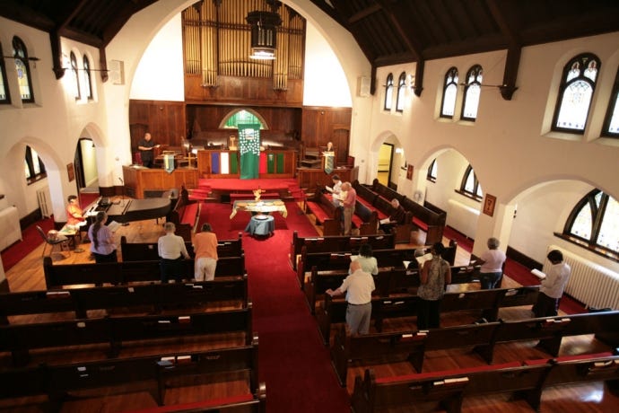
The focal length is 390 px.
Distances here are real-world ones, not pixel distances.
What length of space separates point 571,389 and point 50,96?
11560 millimetres

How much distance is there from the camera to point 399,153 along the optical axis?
17281mm

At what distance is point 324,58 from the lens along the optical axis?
16.5m

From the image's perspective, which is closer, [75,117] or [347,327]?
[347,327]

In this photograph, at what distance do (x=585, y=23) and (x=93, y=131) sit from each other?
1342 cm

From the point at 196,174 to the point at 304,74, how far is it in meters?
6.30

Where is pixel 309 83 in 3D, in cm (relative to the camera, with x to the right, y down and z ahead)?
(2, -519, 1664)

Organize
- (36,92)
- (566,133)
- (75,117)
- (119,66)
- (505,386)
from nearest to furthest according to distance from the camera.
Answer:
(505,386) → (566,133) → (36,92) → (75,117) → (119,66)

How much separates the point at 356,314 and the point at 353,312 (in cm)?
4

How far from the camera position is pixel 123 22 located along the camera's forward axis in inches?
508

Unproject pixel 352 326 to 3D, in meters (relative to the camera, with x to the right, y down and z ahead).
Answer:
(0.59, 1.65, 5.41)

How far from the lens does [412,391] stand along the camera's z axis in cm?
404

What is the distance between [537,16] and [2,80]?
34.3 feet

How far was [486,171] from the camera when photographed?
29.7 ft

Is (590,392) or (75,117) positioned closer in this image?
(590,392)

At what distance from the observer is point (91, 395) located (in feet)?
15.1

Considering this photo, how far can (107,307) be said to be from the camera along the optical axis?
19.2 feet

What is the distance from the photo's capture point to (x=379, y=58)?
48.3 ft

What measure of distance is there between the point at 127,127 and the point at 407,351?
12.8m

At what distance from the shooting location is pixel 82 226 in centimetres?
946

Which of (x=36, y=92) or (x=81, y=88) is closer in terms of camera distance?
(x=36, y=92)

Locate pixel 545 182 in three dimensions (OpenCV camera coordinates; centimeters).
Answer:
(454, -46, 755)

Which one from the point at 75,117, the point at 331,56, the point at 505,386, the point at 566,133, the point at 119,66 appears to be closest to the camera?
the point at 505,386
